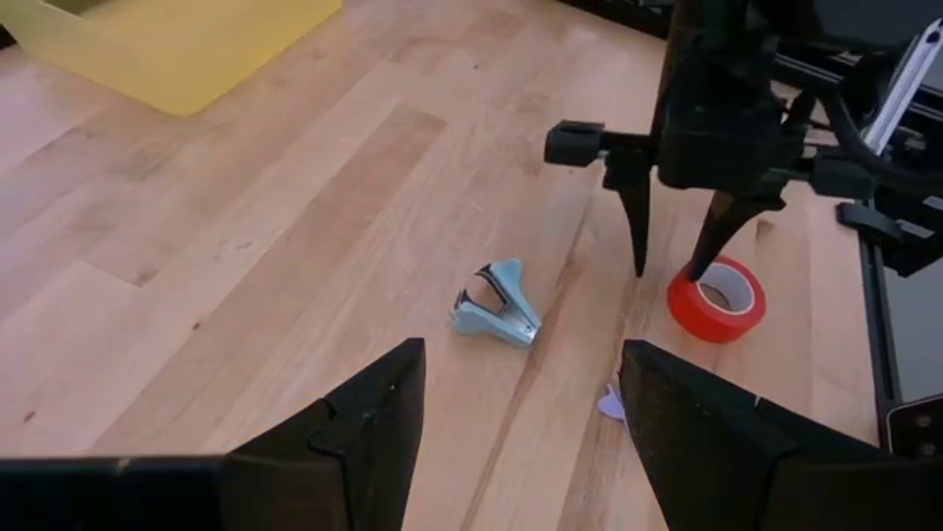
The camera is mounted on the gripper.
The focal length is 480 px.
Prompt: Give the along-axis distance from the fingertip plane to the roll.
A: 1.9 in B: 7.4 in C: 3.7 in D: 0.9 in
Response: B

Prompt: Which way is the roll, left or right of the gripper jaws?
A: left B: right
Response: B

